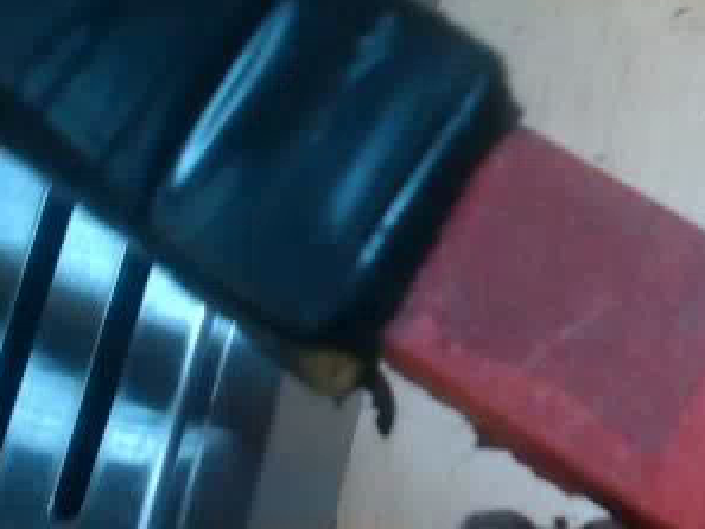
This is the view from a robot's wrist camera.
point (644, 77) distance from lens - 30.7 cm
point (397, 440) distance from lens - 29.6 cm
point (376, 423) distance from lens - 29.5 cm
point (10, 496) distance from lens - 24.6 cm
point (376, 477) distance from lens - 29.5 cm
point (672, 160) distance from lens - 30.2 cm
